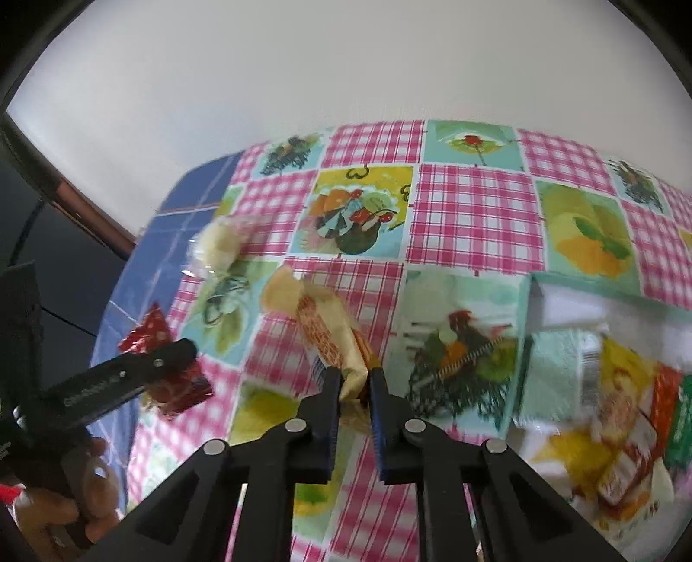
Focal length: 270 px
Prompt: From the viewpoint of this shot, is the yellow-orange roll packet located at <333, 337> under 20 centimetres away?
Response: Yes.

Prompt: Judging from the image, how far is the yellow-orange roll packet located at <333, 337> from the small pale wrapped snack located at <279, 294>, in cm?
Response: Roughly 8.5 centimetres.

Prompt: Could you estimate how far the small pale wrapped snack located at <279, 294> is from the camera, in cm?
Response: Roughly 20.8 centimetres.

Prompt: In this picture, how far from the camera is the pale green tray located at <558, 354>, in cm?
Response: Roughly 12.2 centimetres.

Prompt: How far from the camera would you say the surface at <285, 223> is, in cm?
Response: Roughly 28.5 centimetres.

